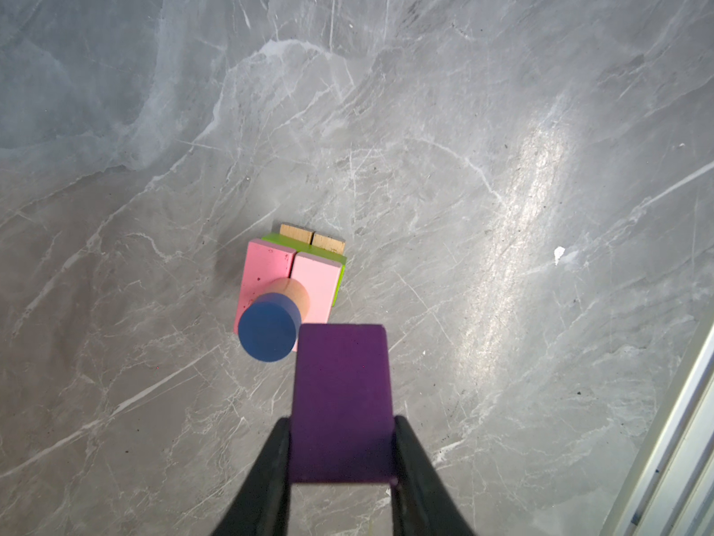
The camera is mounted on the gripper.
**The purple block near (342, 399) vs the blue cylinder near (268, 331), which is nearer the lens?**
The purple block

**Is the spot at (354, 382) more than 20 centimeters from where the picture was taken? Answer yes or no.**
No

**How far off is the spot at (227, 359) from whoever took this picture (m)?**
0.267 meters

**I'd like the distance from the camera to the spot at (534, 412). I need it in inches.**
10.7 inches

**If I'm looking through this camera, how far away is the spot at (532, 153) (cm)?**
22.9 centimeters

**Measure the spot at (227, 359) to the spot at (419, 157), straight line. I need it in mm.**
230 millimeters

